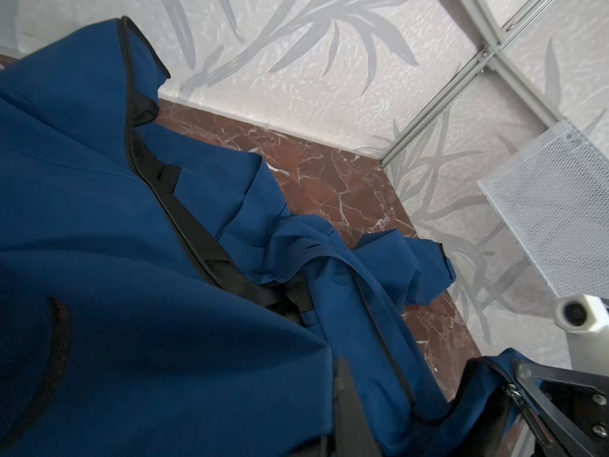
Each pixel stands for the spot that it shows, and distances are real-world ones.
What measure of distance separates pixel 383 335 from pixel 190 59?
0.494 m

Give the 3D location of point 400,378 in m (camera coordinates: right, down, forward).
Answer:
(0.109, 0.157, 0.280)

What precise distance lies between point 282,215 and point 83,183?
25.4 centimetres

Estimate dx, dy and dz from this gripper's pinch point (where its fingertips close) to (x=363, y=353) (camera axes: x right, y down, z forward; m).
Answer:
(0.061, 0.082, 0.194)

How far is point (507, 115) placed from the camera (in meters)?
0.587

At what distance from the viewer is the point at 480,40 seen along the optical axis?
22.91 inches

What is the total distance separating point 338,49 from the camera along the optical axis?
50.6cm

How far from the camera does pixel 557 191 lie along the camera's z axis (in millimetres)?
497

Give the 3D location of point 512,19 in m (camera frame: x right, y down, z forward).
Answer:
(0.480, -0.449, 0.550)

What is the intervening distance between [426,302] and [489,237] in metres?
0.261

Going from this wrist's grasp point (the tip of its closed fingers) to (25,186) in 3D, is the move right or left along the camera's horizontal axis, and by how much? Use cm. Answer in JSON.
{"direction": "left", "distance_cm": 19.0}

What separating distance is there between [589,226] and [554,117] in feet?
0.733

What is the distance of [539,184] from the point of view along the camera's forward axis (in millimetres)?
509

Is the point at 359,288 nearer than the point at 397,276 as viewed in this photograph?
Yes

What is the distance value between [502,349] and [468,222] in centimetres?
30.3

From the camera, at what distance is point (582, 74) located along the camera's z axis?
48.6 cm

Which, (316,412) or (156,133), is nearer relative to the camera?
(316,412)

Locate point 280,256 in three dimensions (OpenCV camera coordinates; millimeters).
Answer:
(-31, 36, 357)

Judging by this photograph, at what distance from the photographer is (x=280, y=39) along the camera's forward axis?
1.509 ft

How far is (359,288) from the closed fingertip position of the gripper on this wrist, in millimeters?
215

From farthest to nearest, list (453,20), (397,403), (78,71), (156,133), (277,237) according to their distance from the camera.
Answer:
(453,20)
(156,133)
(277,237)
(397,403)
(78,71)

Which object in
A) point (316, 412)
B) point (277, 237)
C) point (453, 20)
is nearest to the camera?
point (316, 412)

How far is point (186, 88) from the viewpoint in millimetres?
479

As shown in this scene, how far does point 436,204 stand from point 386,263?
1.349 feet

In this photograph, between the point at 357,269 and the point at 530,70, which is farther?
the point at 530,70

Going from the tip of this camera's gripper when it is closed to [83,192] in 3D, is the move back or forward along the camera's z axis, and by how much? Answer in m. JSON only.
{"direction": "forward", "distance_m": 0.109}

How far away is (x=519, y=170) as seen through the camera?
0.521 meters
